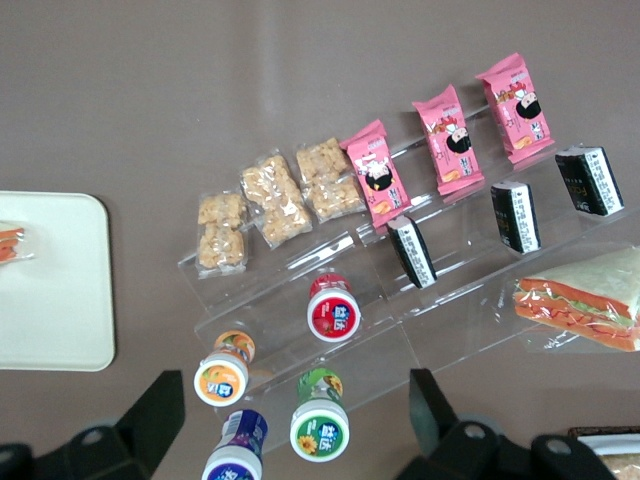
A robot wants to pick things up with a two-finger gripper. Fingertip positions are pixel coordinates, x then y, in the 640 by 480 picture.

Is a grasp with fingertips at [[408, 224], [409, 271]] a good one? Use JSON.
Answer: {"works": false, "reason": "too_narrow"}

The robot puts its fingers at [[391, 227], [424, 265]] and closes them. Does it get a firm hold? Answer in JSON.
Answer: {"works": false, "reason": "too_narrow"}

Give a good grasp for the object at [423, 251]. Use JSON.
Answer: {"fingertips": [[388, 259], [430, 241]]}

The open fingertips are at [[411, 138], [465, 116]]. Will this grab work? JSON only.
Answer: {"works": true}

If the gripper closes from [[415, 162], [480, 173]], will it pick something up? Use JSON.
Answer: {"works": false, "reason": "blocked"}

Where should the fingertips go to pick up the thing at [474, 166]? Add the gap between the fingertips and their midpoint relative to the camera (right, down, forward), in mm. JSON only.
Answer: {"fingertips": [[415, 167], [475, 138]], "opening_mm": 86, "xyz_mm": [159, -116, 506]}

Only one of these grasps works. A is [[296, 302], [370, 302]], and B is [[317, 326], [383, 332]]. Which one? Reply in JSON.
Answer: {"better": "A", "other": "finger_hits_object"}

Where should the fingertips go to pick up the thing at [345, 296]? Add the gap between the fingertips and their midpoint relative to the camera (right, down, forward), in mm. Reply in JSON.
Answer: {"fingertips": [[300, 311], [366, 304]], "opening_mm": 75, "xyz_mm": [10, 75, 429]}

